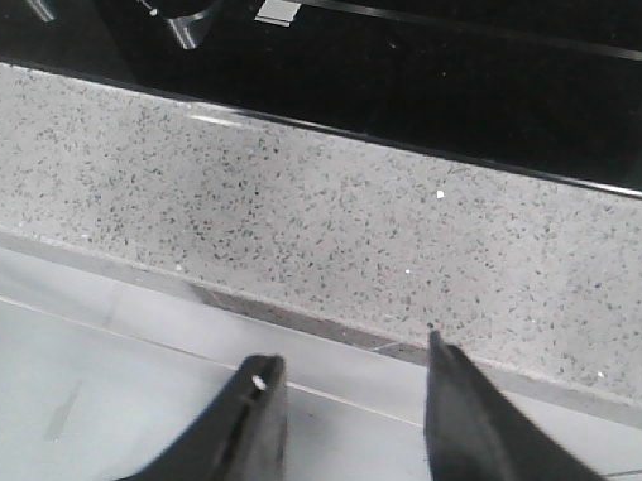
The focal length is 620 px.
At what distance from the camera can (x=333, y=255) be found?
0.27m

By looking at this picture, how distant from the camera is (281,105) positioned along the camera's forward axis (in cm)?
29.9

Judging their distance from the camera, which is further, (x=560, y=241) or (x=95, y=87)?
(x=95, y=87)

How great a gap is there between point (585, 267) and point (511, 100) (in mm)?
84

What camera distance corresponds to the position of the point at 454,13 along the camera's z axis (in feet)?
1.00

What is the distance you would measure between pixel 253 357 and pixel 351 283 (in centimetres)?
15.5

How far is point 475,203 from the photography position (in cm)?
27.1

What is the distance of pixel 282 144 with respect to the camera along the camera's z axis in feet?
0.97

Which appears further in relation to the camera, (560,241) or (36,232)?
(36,232)

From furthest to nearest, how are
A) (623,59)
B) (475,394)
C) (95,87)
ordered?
1. (95,87)
2. (623,59)
3. (475,394)

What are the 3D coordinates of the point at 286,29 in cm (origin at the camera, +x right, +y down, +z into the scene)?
(-1.8, -10.7, 31.5)

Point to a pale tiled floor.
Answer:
(53,368)

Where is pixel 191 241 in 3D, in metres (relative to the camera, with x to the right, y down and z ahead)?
(-0.058, 0.001, 0.281)

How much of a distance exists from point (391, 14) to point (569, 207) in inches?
5.15

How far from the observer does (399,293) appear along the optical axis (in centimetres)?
26.0

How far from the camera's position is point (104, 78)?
0.32 meters

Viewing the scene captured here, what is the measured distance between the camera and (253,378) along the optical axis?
0.10 m

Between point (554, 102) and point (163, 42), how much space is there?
19.5 centimetres
